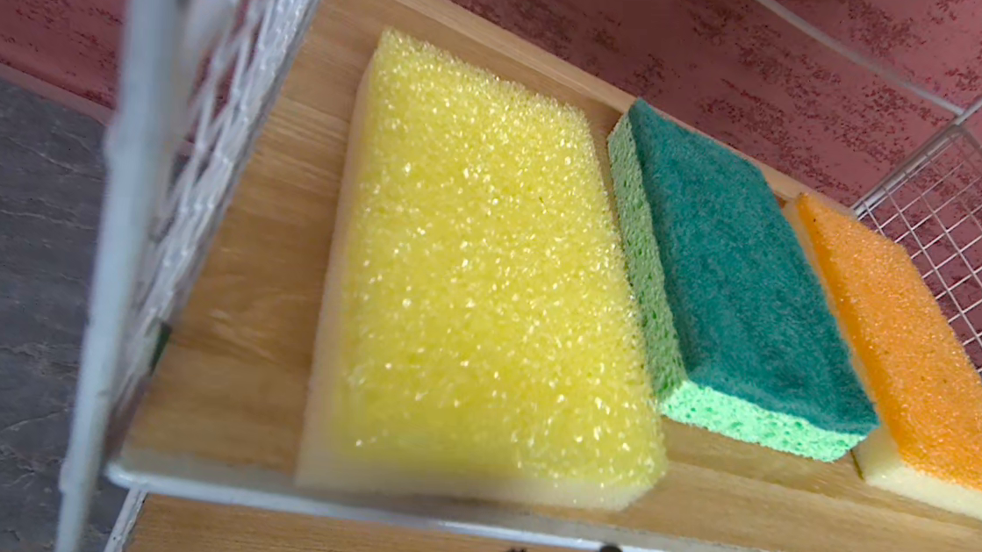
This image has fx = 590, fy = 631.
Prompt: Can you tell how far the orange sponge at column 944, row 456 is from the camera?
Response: 0.185 m

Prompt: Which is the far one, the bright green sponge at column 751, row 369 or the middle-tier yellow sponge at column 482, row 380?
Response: the bright green sponge

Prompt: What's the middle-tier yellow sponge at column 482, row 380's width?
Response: 0.069 m

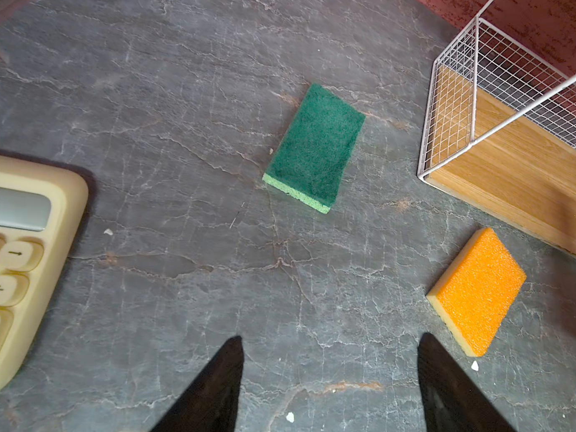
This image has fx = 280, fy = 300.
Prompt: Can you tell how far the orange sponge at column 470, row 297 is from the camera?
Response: 0.286 m

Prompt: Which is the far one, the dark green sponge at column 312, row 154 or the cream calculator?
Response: the dark green sponge

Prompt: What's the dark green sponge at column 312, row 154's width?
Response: 0.065 m

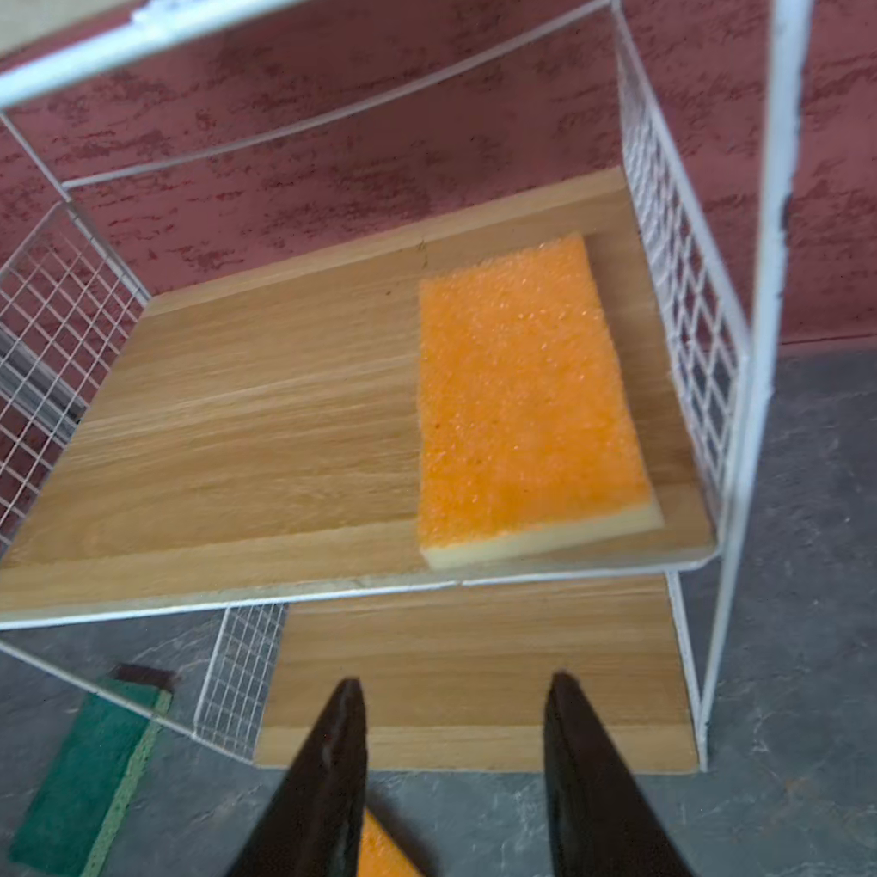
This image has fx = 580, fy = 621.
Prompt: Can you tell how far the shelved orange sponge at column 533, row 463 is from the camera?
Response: 0.177 m

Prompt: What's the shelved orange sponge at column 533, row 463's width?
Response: 0.067 m

